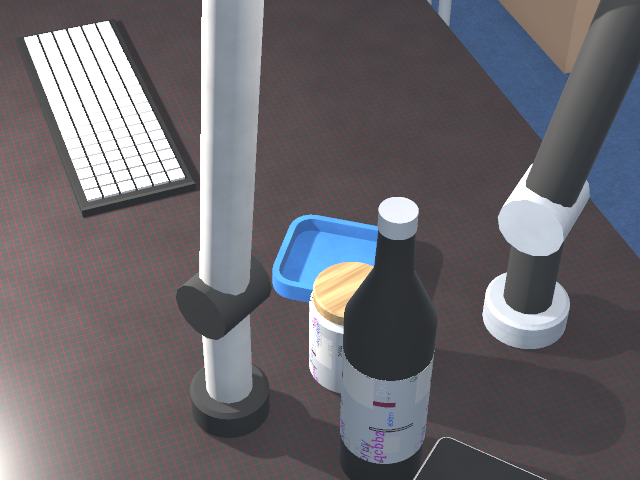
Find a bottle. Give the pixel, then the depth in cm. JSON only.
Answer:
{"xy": [387, 357], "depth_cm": 98.3}

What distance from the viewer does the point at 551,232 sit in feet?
3.68

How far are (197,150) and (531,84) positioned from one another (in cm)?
178.9

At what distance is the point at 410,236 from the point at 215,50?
0.667ft

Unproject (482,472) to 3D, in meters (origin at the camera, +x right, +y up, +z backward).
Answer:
(0.145, -0.208, -1.110)

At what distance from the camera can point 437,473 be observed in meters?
1.11

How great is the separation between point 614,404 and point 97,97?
718 millimetres

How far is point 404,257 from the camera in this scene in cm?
94.1

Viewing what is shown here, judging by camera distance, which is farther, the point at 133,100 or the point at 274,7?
the point at 274,7

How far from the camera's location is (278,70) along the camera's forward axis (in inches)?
61.94

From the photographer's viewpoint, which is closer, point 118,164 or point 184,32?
point 118,164

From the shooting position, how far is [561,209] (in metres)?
1.12

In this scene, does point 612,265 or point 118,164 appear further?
point 118,164

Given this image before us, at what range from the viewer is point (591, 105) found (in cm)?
103.0

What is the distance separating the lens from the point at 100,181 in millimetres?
1384

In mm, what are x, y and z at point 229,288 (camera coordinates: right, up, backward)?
(-75, -40, -1029)

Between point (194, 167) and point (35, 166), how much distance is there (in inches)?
7.20

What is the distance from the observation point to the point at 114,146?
4.692ft
